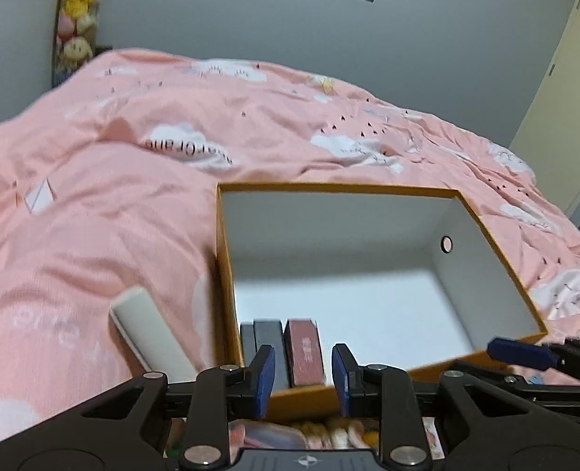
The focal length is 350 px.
Camera-to-spot at (216, 147) range, in cm? Leave out the unit. 55.9
Give the depth of the spot at (402, 19) relative to the camera. Use cm. Leave out the unit. 174.1
I need the depth offset of the spot at (474, 38) relative to the spot at (57, 38), please. Use cm. Leave out the unit. 39.5
Is the spot at (361, 430) further back in the scene than the spot at (548, 322)? Answer yes or no. no
Let me check the distance from the spot at (548, 322) to the spot at (474, 38). Use cm. Leave out the unit. 220.1
Give me the range from the camera to the spot at (385, 205). Use cm. Leave out the unit. 38.8
